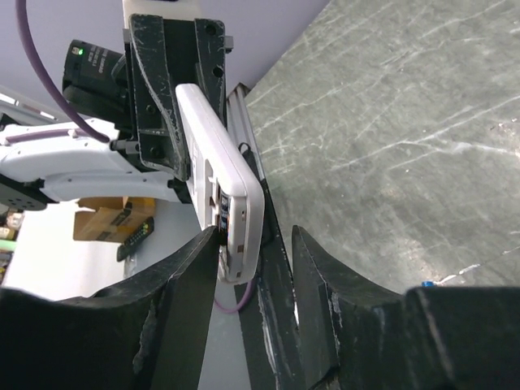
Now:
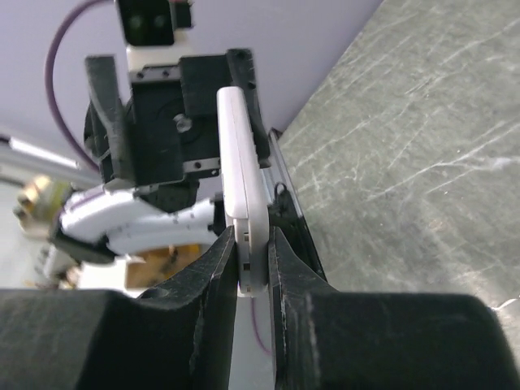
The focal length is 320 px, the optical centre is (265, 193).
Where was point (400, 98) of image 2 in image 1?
[375, 69]
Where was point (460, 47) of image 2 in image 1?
[440, 23]
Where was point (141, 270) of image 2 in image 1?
[92, 222]
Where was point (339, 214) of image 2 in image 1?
[301, 181]
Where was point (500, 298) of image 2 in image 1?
[443, 274]
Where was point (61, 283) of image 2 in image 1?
[2, 229]
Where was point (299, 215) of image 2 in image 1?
[261, 178]
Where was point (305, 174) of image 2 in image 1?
[270, 136]
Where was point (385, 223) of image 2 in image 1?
[346, 195]
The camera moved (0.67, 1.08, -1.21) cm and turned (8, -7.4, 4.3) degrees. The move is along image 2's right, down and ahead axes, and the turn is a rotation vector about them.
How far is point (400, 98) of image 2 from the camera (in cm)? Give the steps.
Match in image 1: (375, 69)
Lens distortion: small
Without the rotation = (375, 69) rotated by (-8, 7.4, -4.3) degrees = (409, 104)
Disparity in x = 409 - 400 = 9 px, too small to triangulate
Depth by eye: about 45.9 cm
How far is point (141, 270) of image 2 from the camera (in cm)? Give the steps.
Match in image 1: (92, 222)
Lens distortion: small
Without the rotation = (92, 222) rotated by (-8, 7.4, -4.3) degrees = (143, 276)
Disparity in y = 276 - 270 = 6 px, too small to triangulate
Depth by eye: about 85.8 cm
